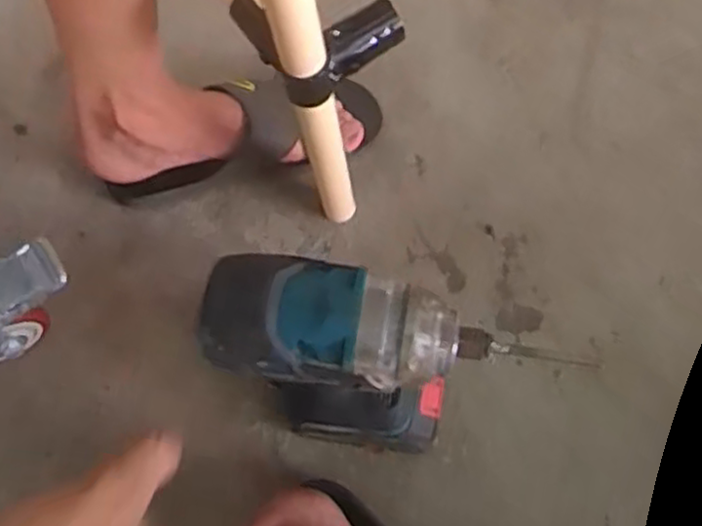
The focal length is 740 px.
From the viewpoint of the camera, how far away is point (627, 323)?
0.605 m

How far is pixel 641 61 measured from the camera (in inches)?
27.33

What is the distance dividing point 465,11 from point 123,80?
0.353 metres

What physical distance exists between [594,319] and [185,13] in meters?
0.474

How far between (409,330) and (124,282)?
0.356 metres

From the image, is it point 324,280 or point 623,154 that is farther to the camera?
point 623,154

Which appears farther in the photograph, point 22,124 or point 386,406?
point 22,124

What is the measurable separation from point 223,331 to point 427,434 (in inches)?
8.71

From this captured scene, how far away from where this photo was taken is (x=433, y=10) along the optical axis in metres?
0.721

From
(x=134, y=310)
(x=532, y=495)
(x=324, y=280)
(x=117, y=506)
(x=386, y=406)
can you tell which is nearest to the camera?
(x=117, y=506)

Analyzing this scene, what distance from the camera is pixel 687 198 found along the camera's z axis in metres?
0.641

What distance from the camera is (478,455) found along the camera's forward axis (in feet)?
1.905

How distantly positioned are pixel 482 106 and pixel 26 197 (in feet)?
1.403

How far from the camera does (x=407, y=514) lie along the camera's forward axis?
55.7cm

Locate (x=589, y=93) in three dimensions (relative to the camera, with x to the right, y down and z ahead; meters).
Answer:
(0.221, -0.158, 0.683)

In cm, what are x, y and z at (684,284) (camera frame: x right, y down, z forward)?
(27.7, 1.8, 61.0)

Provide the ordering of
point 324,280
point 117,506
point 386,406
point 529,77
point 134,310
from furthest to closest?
point 529,77
point 134,310
point 386,406
point 324,280
point 117,506

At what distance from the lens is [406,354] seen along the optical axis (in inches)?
14.23

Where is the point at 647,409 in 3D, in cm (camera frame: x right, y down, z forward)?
(23.4, 11.6, 58.1)

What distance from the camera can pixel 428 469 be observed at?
0.580m

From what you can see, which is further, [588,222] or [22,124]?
[22,124]

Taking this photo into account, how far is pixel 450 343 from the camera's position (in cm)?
37.0

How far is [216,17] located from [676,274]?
18.93 inches
